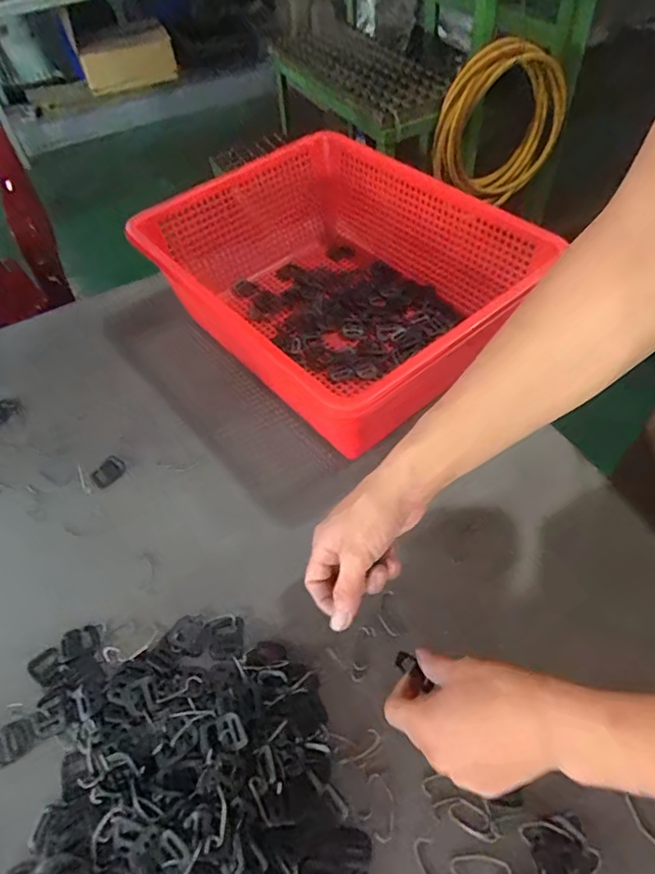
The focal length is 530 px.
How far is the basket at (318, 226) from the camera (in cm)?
59.6
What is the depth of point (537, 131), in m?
1.27
